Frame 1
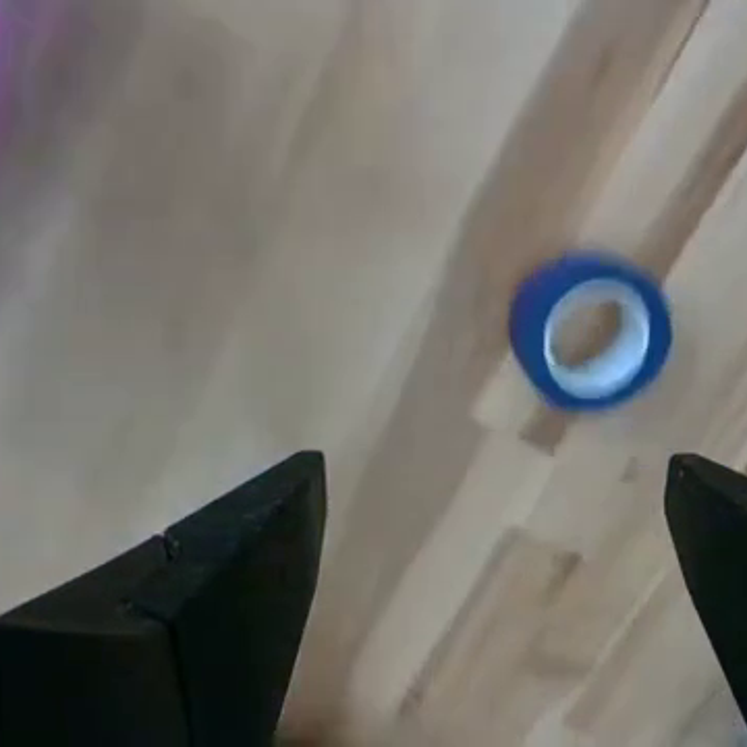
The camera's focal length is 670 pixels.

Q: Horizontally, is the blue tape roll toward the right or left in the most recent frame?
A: right
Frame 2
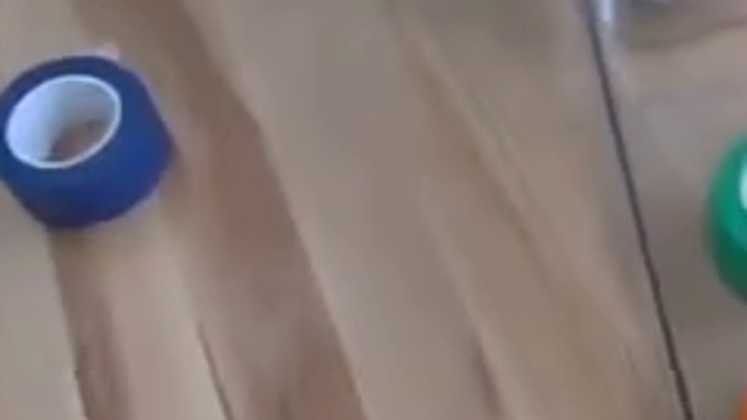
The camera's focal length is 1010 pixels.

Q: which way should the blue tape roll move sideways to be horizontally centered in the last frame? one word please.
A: right
